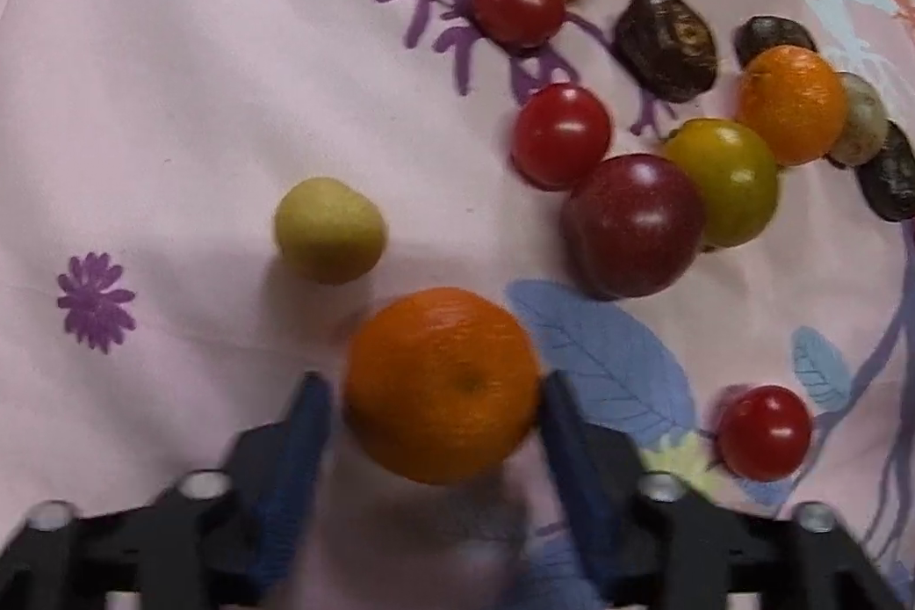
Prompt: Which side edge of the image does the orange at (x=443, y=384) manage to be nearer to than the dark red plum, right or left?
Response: left

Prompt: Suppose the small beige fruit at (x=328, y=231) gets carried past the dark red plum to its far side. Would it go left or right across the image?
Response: right

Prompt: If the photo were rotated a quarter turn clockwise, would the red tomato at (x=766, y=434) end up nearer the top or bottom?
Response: bottom

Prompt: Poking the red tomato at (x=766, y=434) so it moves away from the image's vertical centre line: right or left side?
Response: left

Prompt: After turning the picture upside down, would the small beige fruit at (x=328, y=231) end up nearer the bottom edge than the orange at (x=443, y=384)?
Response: yes

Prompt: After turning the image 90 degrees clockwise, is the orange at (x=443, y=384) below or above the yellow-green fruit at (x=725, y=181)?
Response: above

